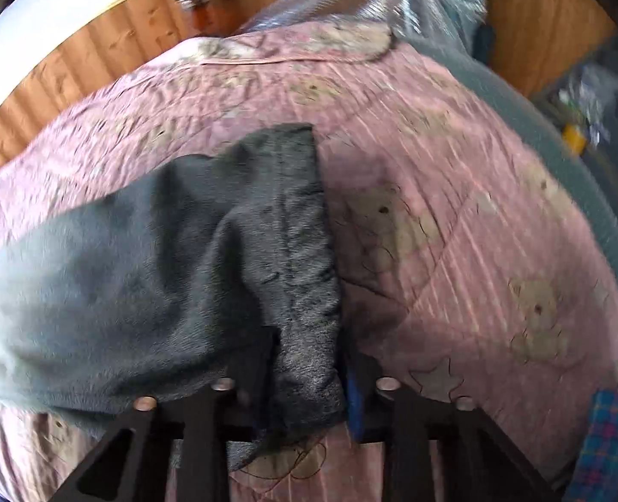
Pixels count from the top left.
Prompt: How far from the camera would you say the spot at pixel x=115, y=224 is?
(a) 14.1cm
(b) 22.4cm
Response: (a) 14.1cm

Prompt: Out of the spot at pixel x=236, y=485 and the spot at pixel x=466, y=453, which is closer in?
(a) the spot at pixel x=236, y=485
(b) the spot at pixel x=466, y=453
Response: (b) the spot at pixel x=466, y=453

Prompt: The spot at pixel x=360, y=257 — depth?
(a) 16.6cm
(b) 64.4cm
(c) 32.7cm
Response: (a) 16.6cm

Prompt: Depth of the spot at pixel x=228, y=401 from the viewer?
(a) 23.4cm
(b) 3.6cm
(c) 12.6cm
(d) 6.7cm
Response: (d) 6.7cm

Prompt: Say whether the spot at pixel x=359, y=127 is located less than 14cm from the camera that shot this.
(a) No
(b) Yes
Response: (a) No

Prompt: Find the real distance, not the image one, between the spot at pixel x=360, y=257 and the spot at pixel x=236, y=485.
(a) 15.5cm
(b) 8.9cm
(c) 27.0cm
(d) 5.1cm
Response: (a) 15.5cm

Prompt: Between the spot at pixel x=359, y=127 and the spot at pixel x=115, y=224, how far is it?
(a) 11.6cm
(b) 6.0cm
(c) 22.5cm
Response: (c) 22.5cm

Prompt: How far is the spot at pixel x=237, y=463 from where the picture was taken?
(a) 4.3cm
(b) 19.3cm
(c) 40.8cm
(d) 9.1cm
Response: (d) 9.1cm

